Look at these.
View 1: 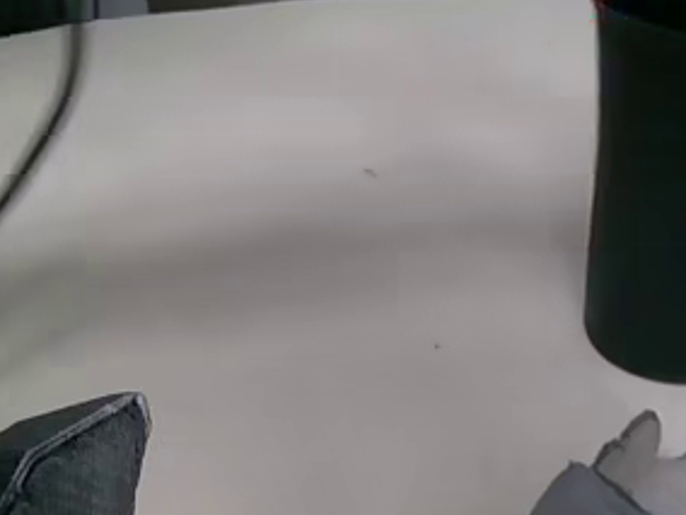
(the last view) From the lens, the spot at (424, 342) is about 33.0 cm away.
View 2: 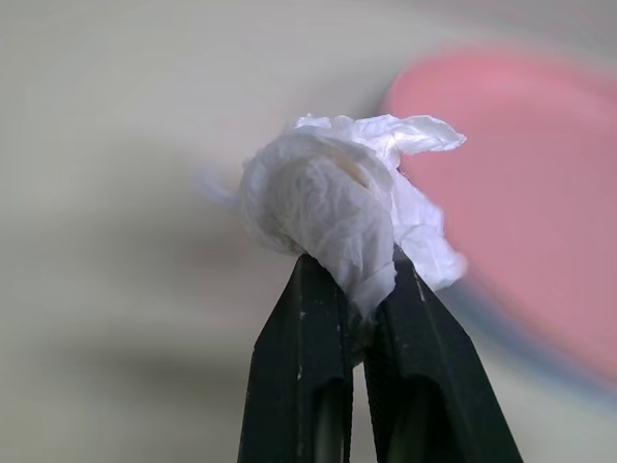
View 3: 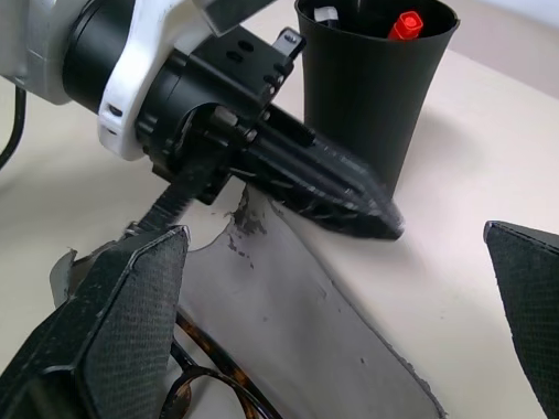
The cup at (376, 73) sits 20.0 cm from the camera.
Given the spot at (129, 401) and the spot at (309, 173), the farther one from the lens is the spot at (309, 173).
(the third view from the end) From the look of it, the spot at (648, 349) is 30.3 cm from the camera.
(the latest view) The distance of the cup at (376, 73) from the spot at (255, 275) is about 11.6 cm.
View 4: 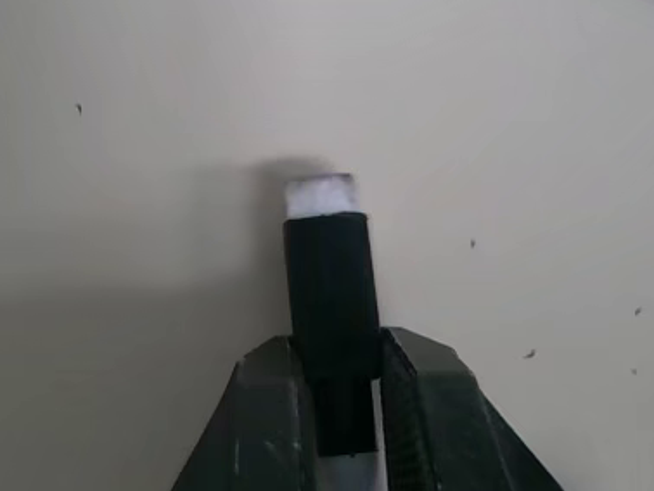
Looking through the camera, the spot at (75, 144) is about 10.3 cm away.
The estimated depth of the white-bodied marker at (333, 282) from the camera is 9.8 cm.
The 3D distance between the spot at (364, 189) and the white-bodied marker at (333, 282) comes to 1.8 cm.
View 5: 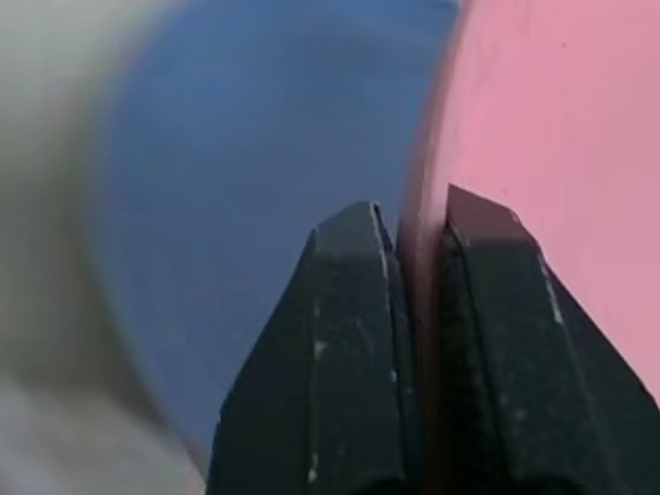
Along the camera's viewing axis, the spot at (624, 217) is 13.4 cm out.
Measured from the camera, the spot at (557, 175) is 12.7 cm away.
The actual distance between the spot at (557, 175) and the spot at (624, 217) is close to 1.5 cm.
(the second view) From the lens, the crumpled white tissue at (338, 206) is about 7.5 cm away.
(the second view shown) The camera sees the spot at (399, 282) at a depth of 7.1 cm.
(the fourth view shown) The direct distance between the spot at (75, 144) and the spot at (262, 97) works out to 3.0 cm.
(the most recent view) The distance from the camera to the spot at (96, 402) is 18.1 cm.
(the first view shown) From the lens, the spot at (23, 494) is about 7.0 cm away.
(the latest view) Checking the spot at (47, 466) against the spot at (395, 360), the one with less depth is the spot at (395, 360).
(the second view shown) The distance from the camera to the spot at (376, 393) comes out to 6.8 cm.
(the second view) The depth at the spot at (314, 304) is 6.6 cm.
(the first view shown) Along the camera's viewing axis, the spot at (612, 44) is 26.5 cm out.
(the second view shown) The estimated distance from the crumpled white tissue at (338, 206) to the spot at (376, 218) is 0.7 cm.
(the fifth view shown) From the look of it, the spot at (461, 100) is 8.8 cm from the camera.
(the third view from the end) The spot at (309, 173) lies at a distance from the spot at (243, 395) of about 9.7 cm.
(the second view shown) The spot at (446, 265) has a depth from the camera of 9.6 cm.
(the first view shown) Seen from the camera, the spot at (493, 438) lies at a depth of 28.4 cm.
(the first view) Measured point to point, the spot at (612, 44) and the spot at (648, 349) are 9.8 cm apart.
